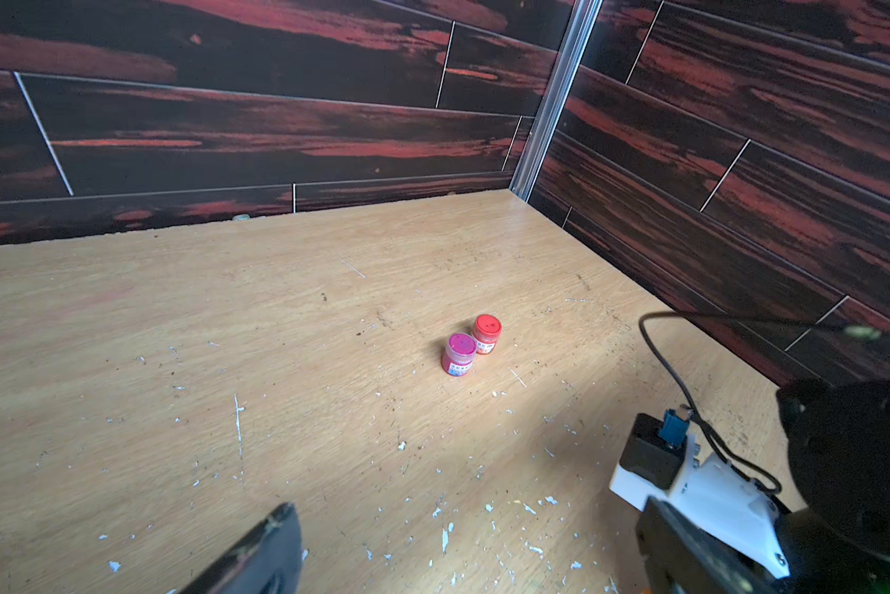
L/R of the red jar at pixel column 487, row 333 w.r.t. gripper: right
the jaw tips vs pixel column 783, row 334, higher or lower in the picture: lower
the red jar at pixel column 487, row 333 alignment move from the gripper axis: right by 2 cm, down by 11 cm
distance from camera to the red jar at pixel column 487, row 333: 40 cm
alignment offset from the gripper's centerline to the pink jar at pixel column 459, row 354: left by 1 cm, down by 11 cm
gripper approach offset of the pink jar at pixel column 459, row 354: 25 cm
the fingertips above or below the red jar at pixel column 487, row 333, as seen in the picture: below
